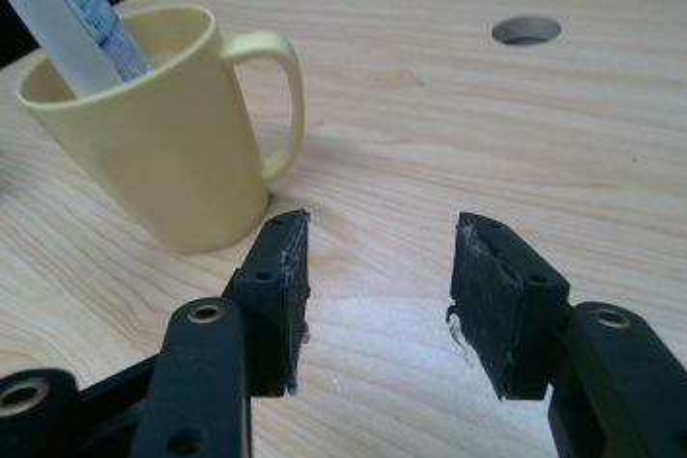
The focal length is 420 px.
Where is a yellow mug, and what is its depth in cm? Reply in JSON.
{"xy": [159, 138], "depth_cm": 16.8}
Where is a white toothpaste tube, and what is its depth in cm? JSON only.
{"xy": [83, 39], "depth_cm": 15.2}
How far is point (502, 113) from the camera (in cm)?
25.9
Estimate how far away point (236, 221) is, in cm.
22.0
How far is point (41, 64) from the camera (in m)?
0.19
